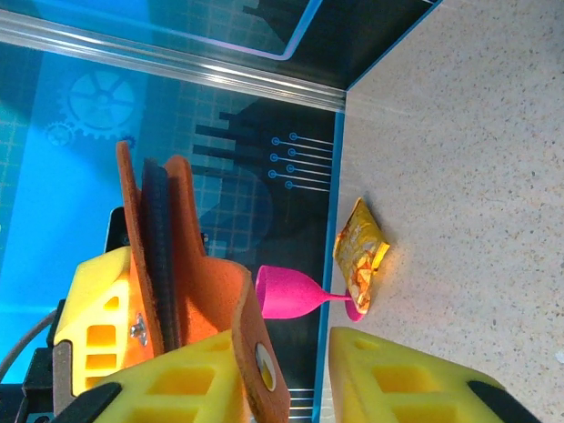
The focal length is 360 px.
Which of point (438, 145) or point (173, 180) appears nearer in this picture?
point (173, 180)

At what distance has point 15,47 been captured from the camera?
0.665 m

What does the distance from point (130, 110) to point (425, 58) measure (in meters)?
0.546

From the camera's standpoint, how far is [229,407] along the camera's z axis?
0.203 ft

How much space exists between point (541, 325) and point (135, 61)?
0.767 meters

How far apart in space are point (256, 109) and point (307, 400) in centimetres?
63.0

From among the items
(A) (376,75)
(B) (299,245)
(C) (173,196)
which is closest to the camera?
(C) (173,196)

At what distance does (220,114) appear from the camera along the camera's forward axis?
756mm

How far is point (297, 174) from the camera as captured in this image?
0.789 metres

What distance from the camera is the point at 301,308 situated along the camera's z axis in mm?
558

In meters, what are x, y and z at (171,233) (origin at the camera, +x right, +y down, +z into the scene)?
(-0.030, 0.006, 0.098)

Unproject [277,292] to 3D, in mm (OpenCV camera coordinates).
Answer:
(-6, 121, 531)

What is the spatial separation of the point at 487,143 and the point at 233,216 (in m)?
0.495

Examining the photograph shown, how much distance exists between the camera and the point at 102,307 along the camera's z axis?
0.122m

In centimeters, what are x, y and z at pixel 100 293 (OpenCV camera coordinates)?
(-6.2, 2.8, 12.2)

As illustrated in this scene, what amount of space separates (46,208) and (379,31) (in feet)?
2.187

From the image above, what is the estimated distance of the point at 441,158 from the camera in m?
0.436

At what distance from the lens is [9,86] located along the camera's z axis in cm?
65.6

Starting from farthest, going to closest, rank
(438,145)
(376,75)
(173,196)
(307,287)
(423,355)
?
1. (376,75)
2. (307,287)
3. (438,145)
4. (173,196)
5. (423,355)

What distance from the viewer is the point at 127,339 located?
12.8cm

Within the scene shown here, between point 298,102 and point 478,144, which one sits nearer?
point 478,144

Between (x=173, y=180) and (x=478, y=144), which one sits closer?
(x=173, y=180)

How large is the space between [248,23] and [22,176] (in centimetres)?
49.2
